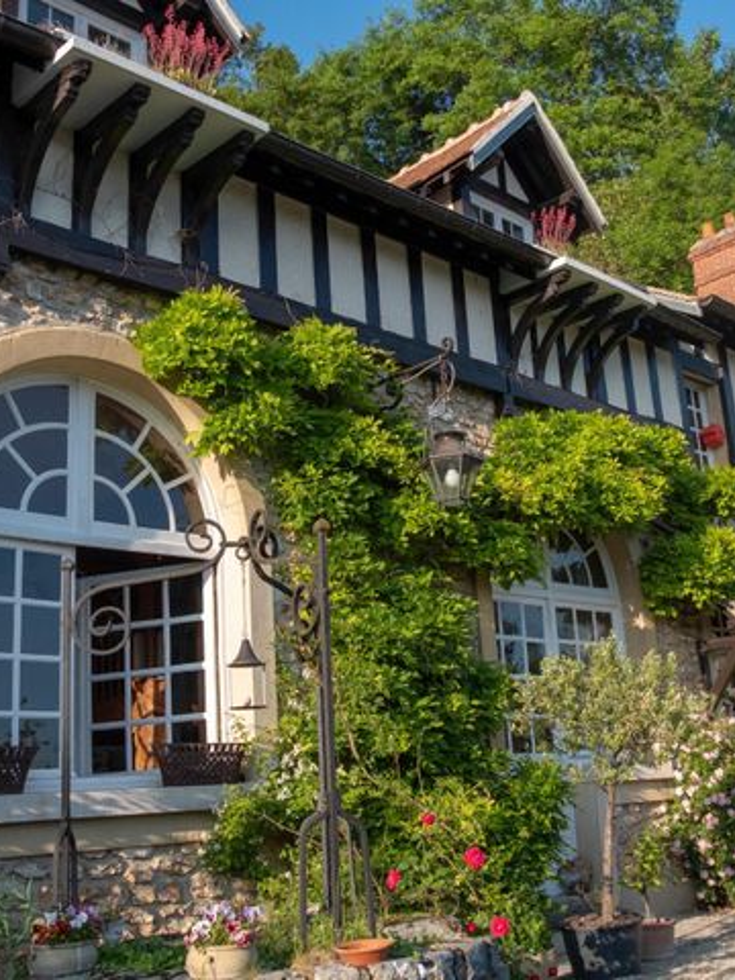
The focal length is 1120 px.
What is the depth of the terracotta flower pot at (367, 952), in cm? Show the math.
Endpoints: (336, 952), (391, 947)
True size ≈ 23.8 cm
Size in the image = √((391 - 336)² + (952 - 947)²) = 55 px
Depth = focal length · true size / size in the image = 1120 · 23.8 / 55 = 484.7 cm
